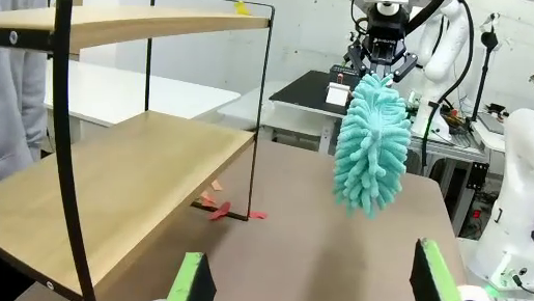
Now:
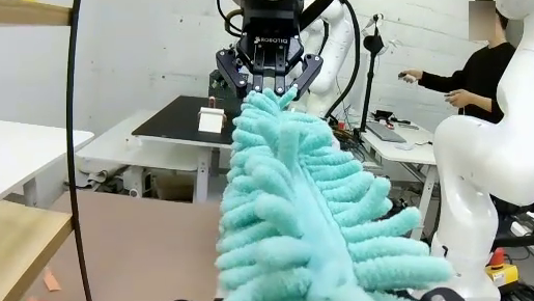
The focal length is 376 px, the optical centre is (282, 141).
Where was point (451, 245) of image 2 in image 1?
[505, 208]
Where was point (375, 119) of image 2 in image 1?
[488, 112]
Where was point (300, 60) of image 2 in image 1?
[402, 56]
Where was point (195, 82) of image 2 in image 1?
[325, 59]
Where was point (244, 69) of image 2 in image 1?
[365, 58]
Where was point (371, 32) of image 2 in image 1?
[488, 29]
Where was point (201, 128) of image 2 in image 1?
[328, 100]
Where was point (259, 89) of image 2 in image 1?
[372, 73]
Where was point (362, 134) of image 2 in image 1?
[472, 123]
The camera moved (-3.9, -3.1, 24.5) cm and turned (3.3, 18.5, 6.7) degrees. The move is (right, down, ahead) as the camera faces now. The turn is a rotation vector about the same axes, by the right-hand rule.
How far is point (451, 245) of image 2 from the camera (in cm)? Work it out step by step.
In image 1: (505, 208)
Lens distortion: too large to triangulate
Estimated depth ≈ 59.6 cm
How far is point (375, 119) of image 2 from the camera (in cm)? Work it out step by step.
In image 1: (488, 112)
Lens distortion: too large to triangulate
Estimated depth ≈ 248.5 cm
